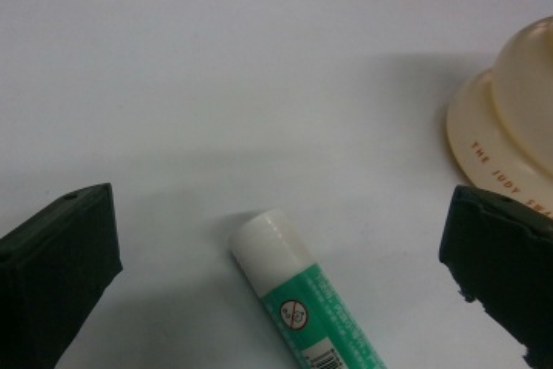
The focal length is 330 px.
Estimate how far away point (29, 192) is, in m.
0.136
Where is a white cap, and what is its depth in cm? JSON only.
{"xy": [271, 252], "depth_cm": 12.2}
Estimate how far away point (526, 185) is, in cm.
15.7
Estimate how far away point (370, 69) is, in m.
0.213
